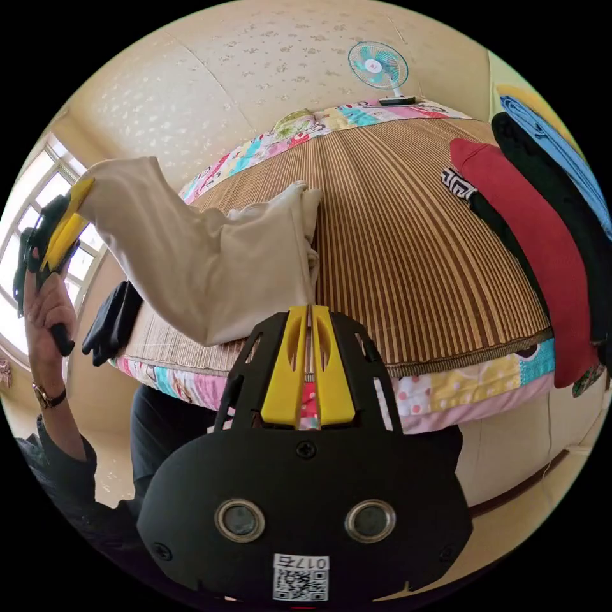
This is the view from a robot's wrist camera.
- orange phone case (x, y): Can't see any orange phone case
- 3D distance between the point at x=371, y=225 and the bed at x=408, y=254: 71mm
